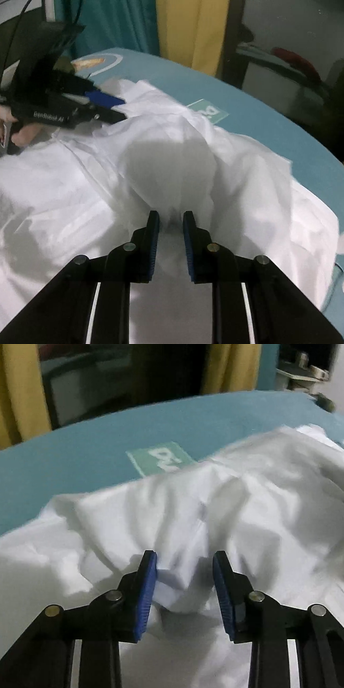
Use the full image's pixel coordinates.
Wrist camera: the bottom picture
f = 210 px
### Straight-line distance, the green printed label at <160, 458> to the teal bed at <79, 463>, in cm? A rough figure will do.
8 centimetres.

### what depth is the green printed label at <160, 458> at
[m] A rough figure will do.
0.19 metres.

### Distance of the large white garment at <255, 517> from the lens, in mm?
131 millimetres.

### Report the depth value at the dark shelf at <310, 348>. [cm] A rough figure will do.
89 centimetres.

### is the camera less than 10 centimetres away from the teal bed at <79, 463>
No.

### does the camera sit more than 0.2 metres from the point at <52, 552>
No.

